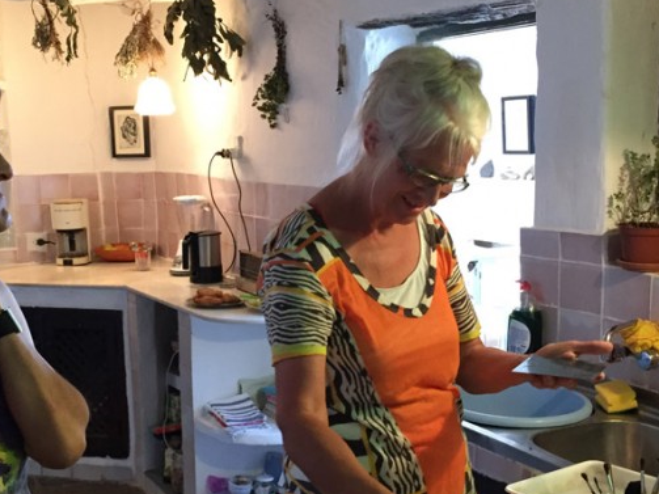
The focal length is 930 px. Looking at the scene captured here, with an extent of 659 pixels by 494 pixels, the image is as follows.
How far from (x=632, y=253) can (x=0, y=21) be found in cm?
344

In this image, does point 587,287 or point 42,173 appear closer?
point 587,287

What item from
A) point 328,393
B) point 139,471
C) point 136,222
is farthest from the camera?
point 136,222

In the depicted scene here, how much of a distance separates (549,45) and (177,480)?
89.1 inches

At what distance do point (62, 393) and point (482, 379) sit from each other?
30.0 inches

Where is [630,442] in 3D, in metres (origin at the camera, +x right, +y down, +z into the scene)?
(0.70, 0.45, 2.14)

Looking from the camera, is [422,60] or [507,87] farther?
[507,87]

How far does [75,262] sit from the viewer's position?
4.57 m

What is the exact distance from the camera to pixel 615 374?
2.34m

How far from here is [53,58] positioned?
15.3ft

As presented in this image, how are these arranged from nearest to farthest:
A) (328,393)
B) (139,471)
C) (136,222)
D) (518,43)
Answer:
(328,393), (518,43), (139,471), (136,222)

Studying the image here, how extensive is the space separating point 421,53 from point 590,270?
3.48 feet

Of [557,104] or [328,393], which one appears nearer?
[328,393]

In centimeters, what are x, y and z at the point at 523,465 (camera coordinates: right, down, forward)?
(43, 48, 202)

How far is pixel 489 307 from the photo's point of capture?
10.6 feet

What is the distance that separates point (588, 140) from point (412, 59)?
0.98 meters

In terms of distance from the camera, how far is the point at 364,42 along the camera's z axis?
3.31 m

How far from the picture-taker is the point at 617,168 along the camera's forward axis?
93.4 inches

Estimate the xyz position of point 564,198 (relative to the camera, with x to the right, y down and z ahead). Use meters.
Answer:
(0.61, -0.13, 2.46)

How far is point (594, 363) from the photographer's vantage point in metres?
1.61

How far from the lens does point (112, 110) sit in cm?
481

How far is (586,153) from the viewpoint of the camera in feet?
7.83

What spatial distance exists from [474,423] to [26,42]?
3.38 metres
